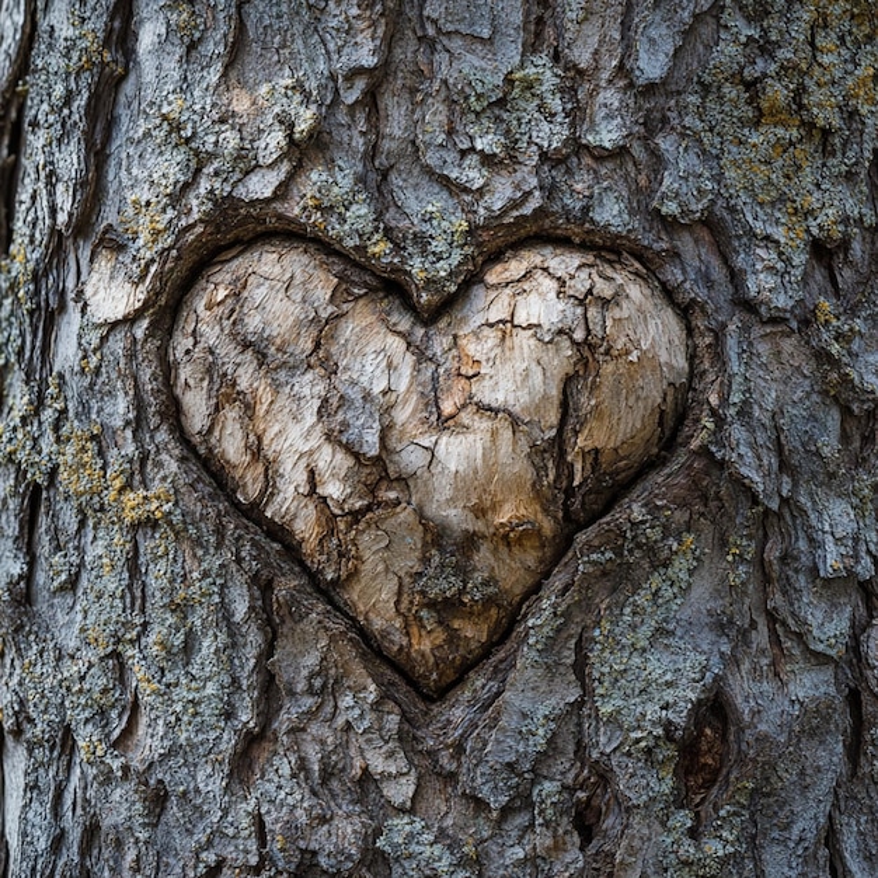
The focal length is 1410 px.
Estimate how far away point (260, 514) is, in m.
0.445
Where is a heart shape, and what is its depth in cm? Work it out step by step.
Pixel: (427, 424)
Endpoints: (183, 415), (666, 432)
Size in the image = √((666 − 183)² + (432 − 415)²) = 483 px
Physical size ≈ 15.0 cm
Distance = focal length × physical size ÷ size in the image = 1410 × 15.0 ÷ 483 = 43.8 cm
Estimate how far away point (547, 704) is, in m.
0.431
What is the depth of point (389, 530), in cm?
43.5
